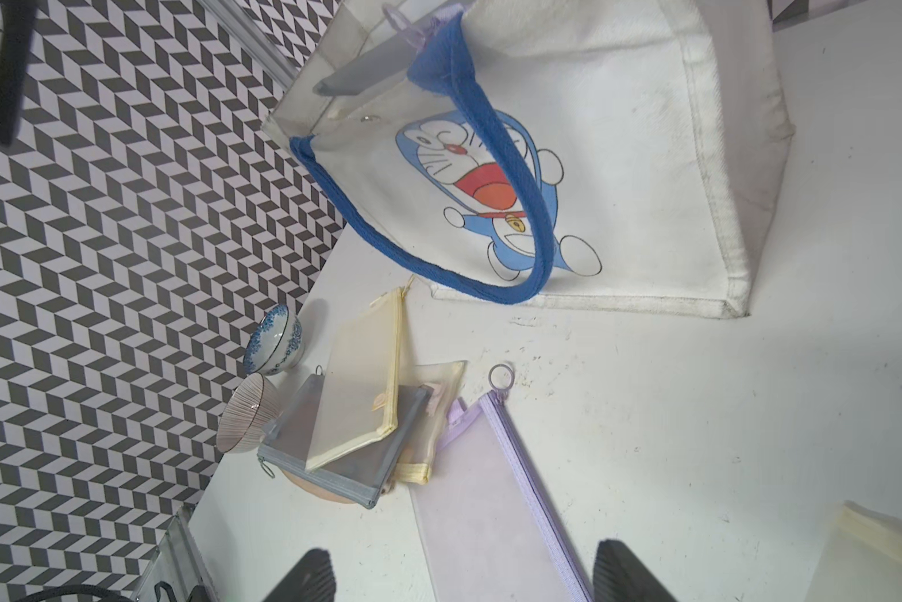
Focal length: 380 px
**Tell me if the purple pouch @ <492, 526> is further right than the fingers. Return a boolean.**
True

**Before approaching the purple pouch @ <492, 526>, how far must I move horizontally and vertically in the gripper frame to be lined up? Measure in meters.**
right: 0.035 and down: 0.159

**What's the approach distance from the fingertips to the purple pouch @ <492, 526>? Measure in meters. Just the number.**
0.147

